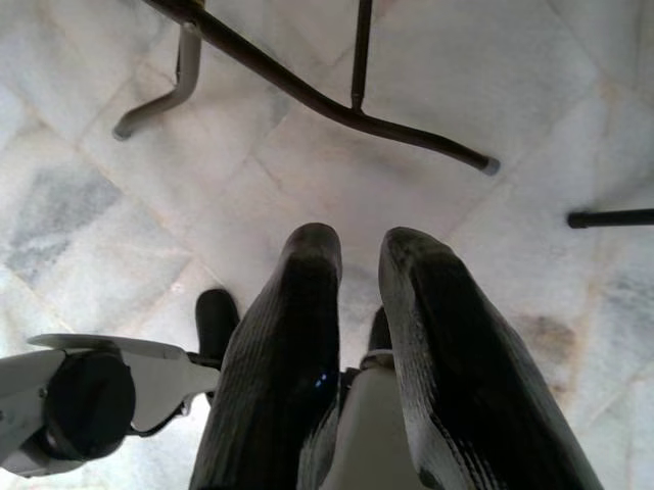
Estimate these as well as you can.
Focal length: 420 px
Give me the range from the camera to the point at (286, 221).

It's about 0.674 metres away.

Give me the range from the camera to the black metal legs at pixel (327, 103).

It's about 0.488 metres away.

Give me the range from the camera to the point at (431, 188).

It's about 0.650 metres away.

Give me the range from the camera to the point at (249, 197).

It's about 0.687 metres away.

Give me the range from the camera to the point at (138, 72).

It's about 0.743 metres away.

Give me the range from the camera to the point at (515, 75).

It's about 0.652 metres away.

